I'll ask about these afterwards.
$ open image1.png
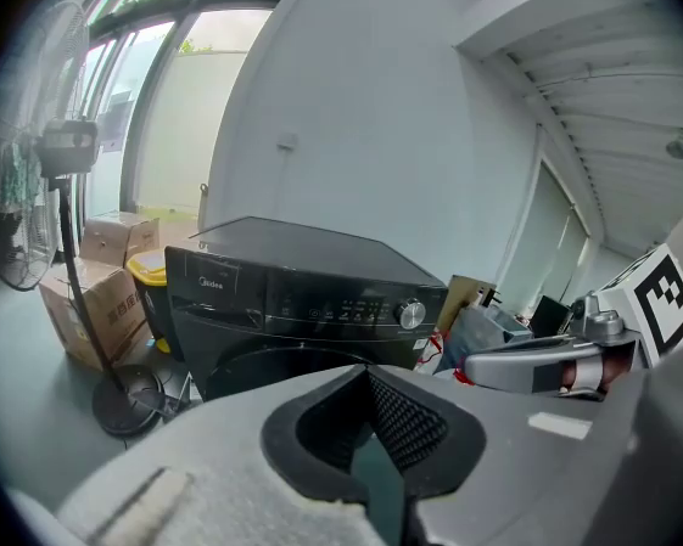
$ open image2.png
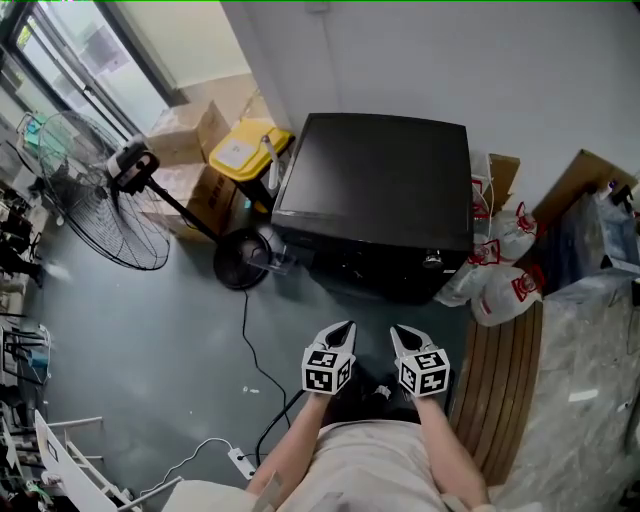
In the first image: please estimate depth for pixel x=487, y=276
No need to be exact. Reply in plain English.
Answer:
Looks like 132 centimetres.
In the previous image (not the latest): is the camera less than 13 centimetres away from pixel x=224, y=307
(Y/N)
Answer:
N
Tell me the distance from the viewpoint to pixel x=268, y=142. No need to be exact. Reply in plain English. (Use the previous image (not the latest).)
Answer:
78 centimetres from the camera.
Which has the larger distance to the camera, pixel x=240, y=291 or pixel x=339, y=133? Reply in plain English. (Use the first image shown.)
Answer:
The farther one is pixel x=339, y=133.
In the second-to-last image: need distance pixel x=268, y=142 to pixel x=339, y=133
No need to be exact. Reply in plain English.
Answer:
Around 35 centimetres.
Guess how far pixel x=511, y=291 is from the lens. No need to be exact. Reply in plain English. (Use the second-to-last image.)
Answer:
I'd estimate 149 centimetres.
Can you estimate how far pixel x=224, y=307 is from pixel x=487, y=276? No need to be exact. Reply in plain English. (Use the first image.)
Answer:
Best guess: 179 centimetres.
